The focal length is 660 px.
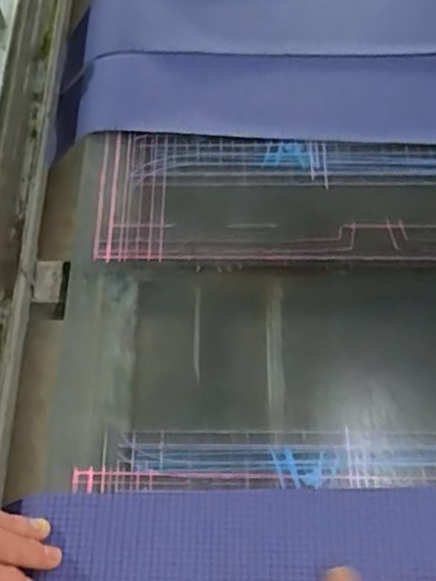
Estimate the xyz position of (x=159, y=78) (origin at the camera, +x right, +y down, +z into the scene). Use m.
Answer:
(-0.052, -0.185, 0.593)

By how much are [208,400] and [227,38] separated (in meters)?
0.333

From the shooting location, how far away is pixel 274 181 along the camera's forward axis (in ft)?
1.776

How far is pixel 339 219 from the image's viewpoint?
52.1cm

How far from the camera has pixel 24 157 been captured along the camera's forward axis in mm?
549

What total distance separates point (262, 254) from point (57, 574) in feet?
0.884

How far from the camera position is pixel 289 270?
502 millimetres

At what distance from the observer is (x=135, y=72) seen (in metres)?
0.590

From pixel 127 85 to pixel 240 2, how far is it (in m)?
0.136

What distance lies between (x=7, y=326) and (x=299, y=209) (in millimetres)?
242

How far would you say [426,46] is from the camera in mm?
593

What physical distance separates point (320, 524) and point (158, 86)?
39.2cm

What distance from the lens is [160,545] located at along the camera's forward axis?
0.410m

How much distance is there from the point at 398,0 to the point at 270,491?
1.511 ft

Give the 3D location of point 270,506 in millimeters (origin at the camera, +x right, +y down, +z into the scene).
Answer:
(34, 141, 420)

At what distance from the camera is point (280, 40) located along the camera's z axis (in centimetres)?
59.8

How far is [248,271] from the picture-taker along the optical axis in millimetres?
502

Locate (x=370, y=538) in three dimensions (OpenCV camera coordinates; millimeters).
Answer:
(97, 158, 410)
